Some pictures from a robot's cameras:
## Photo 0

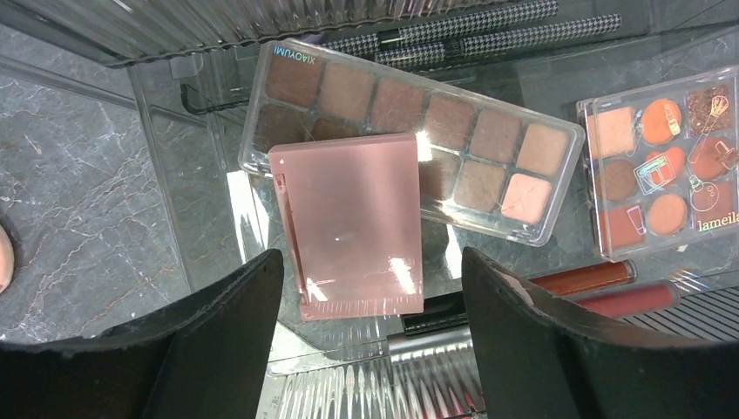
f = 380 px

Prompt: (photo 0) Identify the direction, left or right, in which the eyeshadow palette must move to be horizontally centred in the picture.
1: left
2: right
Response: 1

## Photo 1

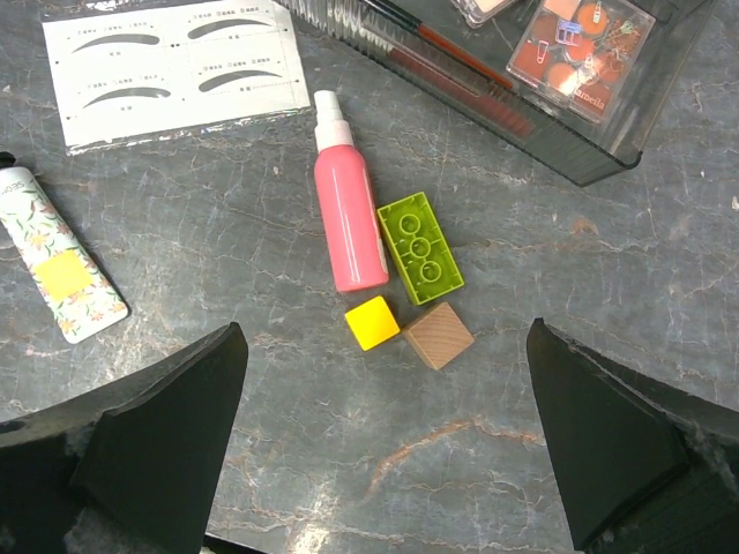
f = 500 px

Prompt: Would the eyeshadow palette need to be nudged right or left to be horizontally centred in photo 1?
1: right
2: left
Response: 2

